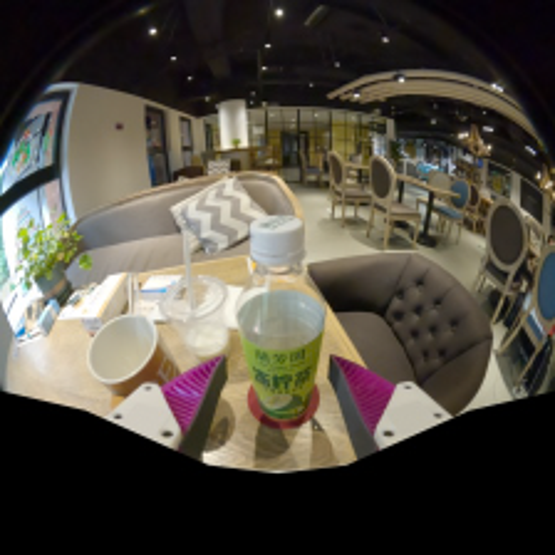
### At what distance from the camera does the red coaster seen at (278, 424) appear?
Approximately 208 mm.

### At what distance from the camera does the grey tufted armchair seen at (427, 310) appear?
Approximately 544 mm.

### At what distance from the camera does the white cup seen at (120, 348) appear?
Approximately 178 mm.

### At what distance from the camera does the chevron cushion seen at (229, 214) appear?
Approximately 1103 mm.

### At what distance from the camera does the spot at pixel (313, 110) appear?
Approximately 4608 mm.

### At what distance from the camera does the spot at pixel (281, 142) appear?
Approximately 5117 mm.

